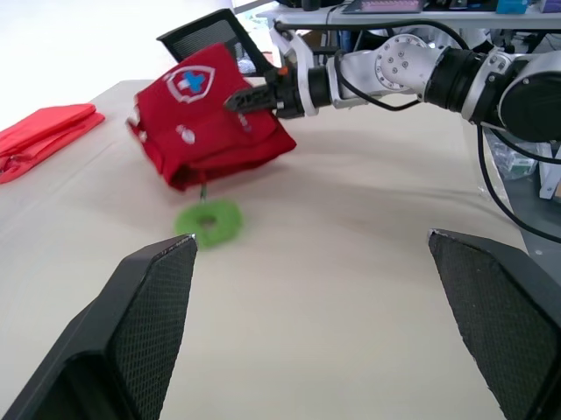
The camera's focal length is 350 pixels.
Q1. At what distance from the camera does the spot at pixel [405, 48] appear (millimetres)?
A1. The camera is 336 millimetres from the spot at pixel [405, 48].

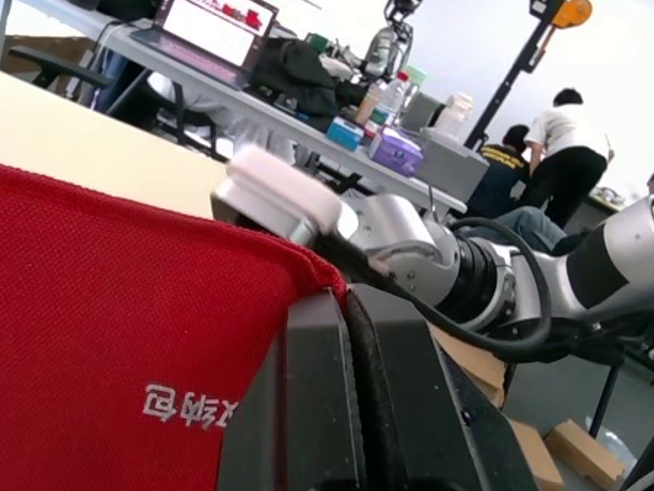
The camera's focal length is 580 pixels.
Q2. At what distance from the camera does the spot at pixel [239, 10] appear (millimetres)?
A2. The camera is 1441 millimetres from the spot at pixel [239, 10].

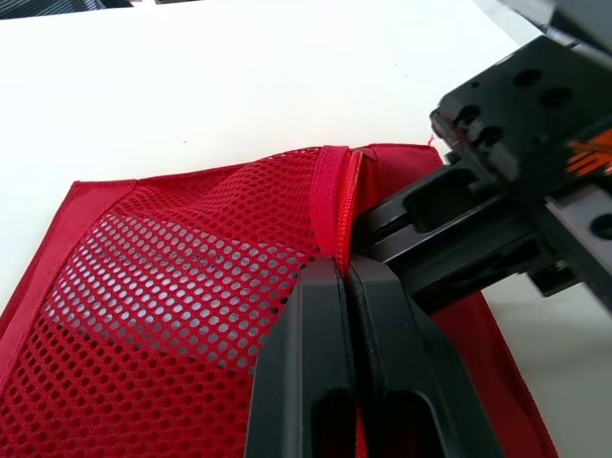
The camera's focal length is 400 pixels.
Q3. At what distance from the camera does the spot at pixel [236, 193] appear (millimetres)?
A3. The camera is 152 millimetres from the spot at pixel [236, 193].

